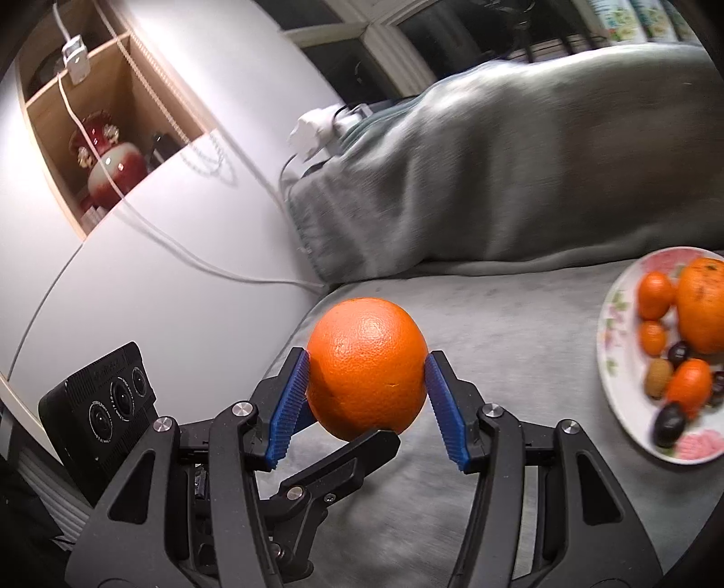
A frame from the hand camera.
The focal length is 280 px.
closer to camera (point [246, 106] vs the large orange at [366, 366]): The large orange at [366, 366].
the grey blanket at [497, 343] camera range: 23.5 centimetres.
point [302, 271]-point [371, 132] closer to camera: Point [371, 132].
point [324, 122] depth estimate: 31.4 centimetres.
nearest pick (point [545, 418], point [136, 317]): Point [545, 418].
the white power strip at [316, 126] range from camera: 31.0 centimetres.
